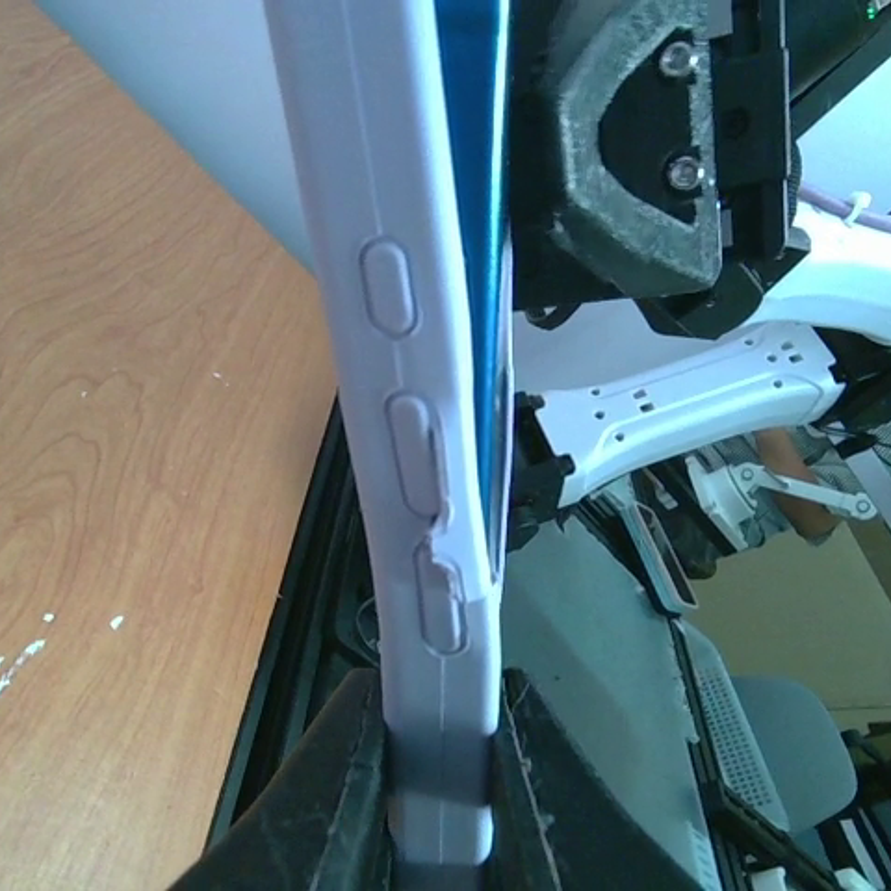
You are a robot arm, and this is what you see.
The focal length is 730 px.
Tell me how to nudge the arm so it's aiming right at the white case at (355,64). In meters, please. A rough figure will do. Left by 0.01 meters, up by 0.07 meters
So how far away from us is the white case at (355,64) in this picture in meters? A rough figure will do. 0.05 meters
